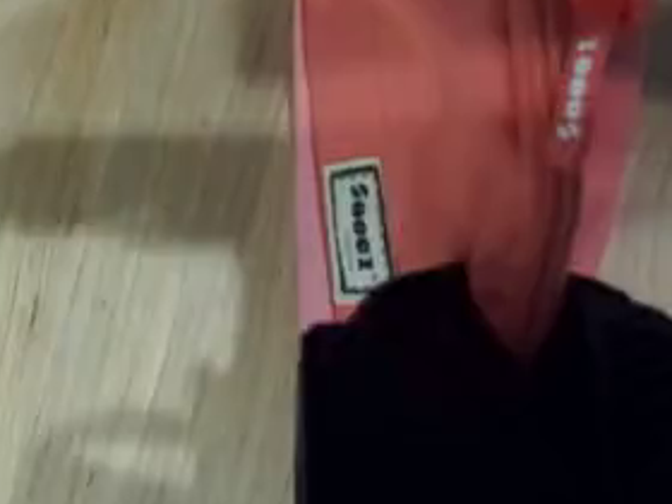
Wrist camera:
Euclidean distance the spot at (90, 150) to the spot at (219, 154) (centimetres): 3.9
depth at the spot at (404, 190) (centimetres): 19.7
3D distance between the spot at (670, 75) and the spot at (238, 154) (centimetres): 13.6
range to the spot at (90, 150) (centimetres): 25.6
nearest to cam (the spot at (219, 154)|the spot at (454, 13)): spot at (454, 13)
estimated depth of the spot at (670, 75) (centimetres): 27.7
